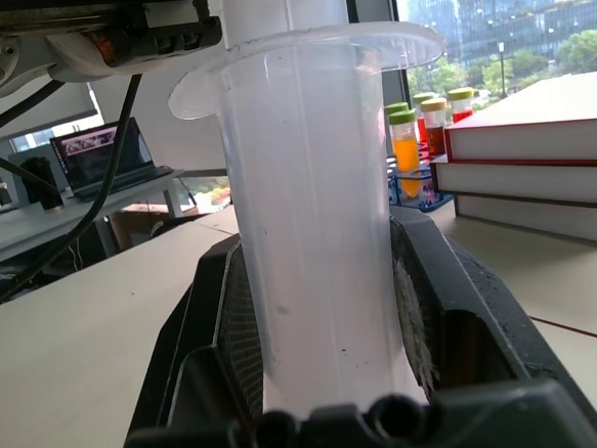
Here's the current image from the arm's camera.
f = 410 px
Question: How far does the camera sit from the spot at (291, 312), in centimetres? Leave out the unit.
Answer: 8.3

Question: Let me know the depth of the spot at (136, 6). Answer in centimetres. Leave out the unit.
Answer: 14.5

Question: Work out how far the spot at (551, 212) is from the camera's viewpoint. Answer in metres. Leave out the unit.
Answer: 0.367

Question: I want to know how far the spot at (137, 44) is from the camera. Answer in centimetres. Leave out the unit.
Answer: 15.8

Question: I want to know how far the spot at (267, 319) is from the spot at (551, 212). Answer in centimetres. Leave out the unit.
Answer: 36.7

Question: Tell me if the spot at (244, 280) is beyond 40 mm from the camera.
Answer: Yes

